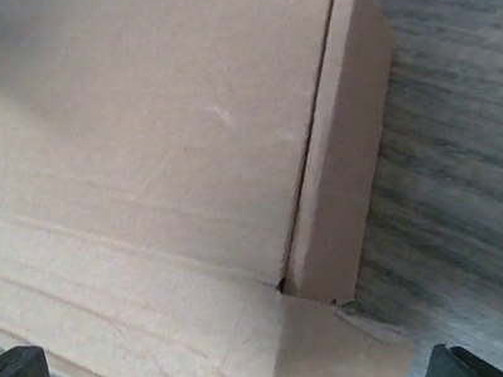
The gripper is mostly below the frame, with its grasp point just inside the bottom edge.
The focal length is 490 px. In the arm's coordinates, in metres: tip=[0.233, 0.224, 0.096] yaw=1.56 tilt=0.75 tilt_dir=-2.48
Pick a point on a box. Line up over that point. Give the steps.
Box: at (154, 153)
Spot straight below the gripper: (303, 348)
Gap right in the image ≈ -0.047 m
Gap up in the image ≈ 0.055 m
Image right, in the arm's axes = (cos(yaw), sin(yaw)) = (cos(1.56), sin(1.56)) = (0.011, 1.000)
Image up, in the arm's axes = (-sin(yaw), cos(yaw)) = (-1.000, 0.011)
Move = gap right × image right + gap up × image up = -0.047 × (0.011, 1.000) + 0.055 × (-1.000, 0.011) = (-0.056, -0.046) m
Goal = tip + move = (0.233, 0.224) + (-0.056, -0.046) = (0.177, 0.178) m
Length of the move = √((-0.056)² + (-0.046)²) = 0.072 m
Lined up before the move (within 0.02 m)? 0.072 ≥ 0.02, so no
